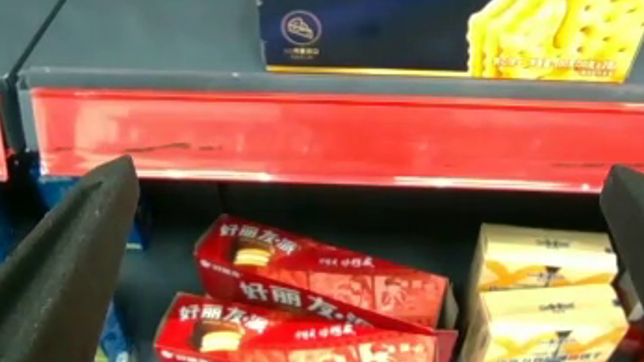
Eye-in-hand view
which nearer the point at 515,90 or the point at 52,333: The point at 52,333
distance camera to the point at 529,140: 0.271 m
distance camera to the point at 583,301: 0.511 m
the point at 78,210 range from camera: 0.101 m
farther from viewpoint the point at 531,329 vs the point at 119,58: The point at 531,329
